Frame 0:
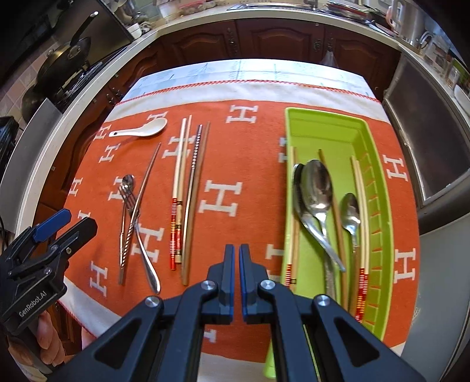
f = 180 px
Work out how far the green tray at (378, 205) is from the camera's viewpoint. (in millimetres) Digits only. 155
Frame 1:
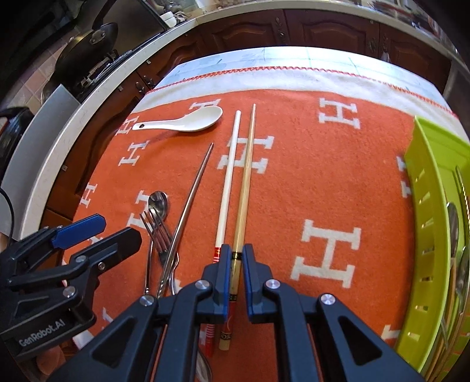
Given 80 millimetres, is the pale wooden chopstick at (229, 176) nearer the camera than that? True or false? False.
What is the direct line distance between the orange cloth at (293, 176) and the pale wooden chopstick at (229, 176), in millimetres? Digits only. 55
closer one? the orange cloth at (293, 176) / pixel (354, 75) orange cloth at (293, 176)
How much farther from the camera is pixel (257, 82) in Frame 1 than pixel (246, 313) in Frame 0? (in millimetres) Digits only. 145
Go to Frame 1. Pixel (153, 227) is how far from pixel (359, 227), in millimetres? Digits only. 179
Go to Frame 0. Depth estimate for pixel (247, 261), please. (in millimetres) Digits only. 100
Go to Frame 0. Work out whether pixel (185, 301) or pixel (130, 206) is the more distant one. pixel (130, 206)
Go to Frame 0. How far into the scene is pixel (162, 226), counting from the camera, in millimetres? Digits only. 217
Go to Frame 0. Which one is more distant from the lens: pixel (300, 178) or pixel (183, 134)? pixel (183, 134)
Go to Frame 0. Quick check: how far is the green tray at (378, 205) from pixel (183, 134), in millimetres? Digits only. 292
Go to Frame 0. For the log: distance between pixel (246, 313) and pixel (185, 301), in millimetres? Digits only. 27
